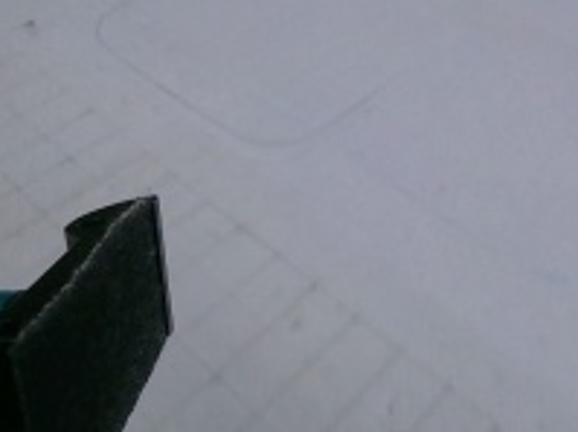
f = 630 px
Checking: how far is point column 576, row 42 from my camera right now (cm)? Format: JSON
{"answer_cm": 32.8}

whats closer to the camera point column 187, row 288 or point column 547, row 131
Format: JSON
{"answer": "point column 187, row 288"}

What is the distance between point column 187, row 288 and point column 576, row 42, measured point to point (cm)? Format: JSON
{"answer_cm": 24.7}

What's the depth of point column 544, row 120 in this frame (cm)? Format: JSON
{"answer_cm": 28.7}

distance from camera to point column 24, row 131 (cm)? Format: JSON
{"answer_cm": 28.3}

does point column 486, row 395 sit further than 10 cm away from the lens
Format: JSON
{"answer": true}

Point column 24, row 131 and point column 547, row 131: distance (cm)? Format: JSON
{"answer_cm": 23.3}

